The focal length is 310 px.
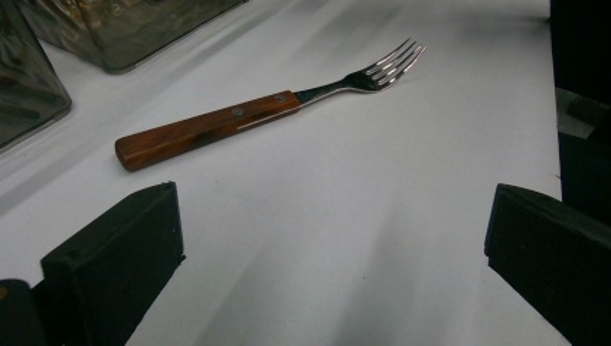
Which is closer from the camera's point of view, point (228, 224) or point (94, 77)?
point (228, 224)

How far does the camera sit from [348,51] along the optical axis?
241mm

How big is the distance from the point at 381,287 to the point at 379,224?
3.0 cm

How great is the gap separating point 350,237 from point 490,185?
3.55 inches

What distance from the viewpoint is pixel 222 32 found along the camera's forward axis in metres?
0.236

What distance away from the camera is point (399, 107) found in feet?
0.677

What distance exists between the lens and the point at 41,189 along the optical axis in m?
0.139

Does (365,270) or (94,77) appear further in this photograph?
(94,77)

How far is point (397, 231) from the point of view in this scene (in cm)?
14.8

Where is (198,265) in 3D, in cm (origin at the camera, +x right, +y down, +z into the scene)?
(-4.4, 3.8, 12.7)

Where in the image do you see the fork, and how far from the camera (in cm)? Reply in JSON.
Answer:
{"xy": [238, 120], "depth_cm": 16.8}

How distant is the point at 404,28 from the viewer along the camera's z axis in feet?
0.910

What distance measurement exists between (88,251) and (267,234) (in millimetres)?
89

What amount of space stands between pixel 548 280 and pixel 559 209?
15mm

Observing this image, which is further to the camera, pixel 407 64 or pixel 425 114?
pixel 407 64

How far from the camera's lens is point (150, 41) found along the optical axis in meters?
0.200

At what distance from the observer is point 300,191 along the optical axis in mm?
155

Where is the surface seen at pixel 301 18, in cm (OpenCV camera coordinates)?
(-0.3, -13.2, 26.6)
